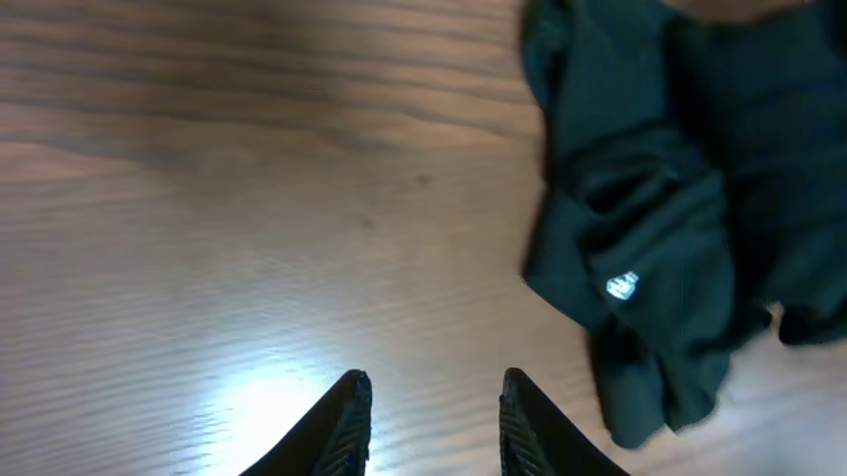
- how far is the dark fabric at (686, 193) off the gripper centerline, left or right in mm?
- I'd say 155 mm right.
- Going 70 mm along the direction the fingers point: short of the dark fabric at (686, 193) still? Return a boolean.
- true
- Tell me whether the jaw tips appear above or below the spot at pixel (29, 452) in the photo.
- The jaw tips appear above the spot at pixel (29, 452) in the photo.
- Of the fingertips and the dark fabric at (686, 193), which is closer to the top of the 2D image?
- The dark fabric at (686, 193) is closer to the top edge than the fingertips.
